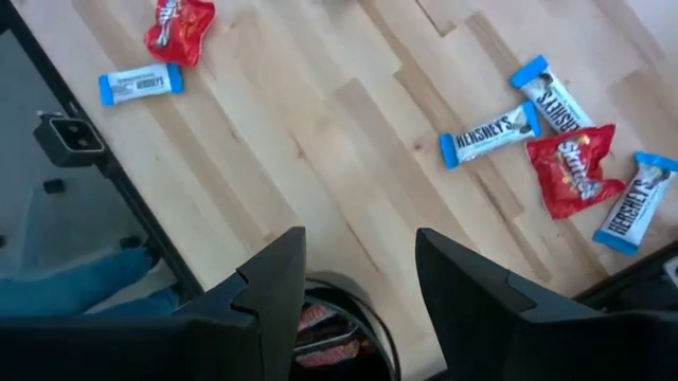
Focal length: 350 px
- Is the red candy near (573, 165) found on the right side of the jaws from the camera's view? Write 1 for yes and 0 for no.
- 1
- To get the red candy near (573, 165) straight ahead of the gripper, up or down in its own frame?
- down
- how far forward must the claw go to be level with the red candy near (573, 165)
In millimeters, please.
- 197 mm
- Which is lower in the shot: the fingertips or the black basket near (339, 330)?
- the black basket near (339, 330)
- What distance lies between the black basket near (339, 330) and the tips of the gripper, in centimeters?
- 25 cm
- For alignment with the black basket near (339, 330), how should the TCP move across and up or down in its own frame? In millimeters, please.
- 9 mm to the left, 190 mm down
